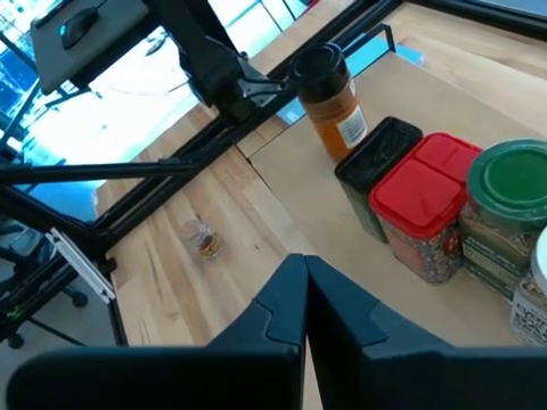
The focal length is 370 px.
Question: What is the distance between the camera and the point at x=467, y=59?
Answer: Roughly 21.3 inches.

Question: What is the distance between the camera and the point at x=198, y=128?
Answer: Roughly 29.6 inches.

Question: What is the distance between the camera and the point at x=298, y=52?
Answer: Roughly 28.4 inches.

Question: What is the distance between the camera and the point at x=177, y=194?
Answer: Roughly 26.7 inches.

